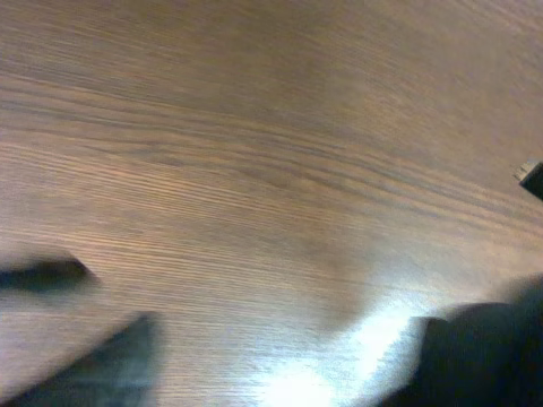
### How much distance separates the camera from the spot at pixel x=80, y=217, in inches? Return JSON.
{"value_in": 9}

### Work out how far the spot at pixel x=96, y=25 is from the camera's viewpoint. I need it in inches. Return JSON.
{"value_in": 9}

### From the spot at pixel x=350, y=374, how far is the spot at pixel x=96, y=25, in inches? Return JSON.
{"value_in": 13}

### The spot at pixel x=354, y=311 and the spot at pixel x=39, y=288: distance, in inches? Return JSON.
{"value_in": 9}

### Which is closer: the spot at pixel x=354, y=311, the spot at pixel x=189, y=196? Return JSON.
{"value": "spot at pixel x=189, y=196"}

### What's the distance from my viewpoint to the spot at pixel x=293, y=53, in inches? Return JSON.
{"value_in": 10}

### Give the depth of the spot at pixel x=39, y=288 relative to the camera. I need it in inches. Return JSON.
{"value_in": 9}

